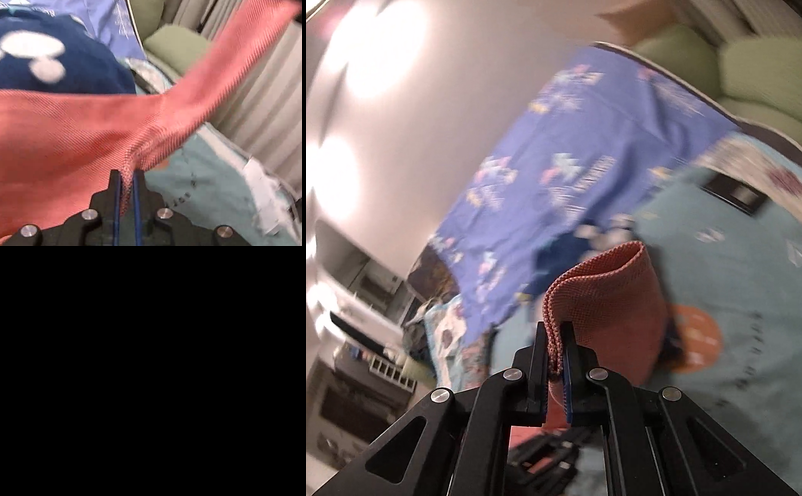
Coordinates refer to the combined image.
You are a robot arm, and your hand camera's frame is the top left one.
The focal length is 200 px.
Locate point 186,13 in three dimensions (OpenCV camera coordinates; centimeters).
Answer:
(25.8, -73.8, 117.1)

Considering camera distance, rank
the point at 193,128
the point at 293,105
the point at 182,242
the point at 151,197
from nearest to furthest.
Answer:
1. the point at 182,242
2. the point at 151,197
3. the point at 193,128
4. the point at 293,105

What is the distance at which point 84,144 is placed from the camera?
0.13 metres

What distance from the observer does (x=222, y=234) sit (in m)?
0.07

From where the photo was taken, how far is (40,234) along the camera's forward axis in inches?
2.27

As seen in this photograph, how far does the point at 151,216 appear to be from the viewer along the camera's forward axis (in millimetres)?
78

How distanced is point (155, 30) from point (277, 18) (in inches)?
45.73

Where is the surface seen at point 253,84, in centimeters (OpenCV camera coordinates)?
(60.0, -21.9, 100.8)

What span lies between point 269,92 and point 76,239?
1166 mm

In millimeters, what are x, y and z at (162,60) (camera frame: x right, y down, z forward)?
(67, -337, 1026)

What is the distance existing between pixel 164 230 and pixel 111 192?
0.03 m

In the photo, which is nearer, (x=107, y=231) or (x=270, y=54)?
(x=107, y=231)

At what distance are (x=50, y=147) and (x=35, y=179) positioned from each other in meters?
0.03

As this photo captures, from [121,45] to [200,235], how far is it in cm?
81.7

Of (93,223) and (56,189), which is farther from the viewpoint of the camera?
(56,189)

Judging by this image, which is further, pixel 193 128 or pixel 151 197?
pixel 193 128

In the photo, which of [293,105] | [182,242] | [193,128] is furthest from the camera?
[293,105]

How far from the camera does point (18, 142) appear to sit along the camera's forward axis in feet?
0.33

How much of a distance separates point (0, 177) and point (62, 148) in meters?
0.05

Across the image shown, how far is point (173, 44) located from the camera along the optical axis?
3.323ft

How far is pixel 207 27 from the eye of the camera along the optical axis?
3.652 ft

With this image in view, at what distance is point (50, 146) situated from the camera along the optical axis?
0.11 metres

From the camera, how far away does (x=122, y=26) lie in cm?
82.3
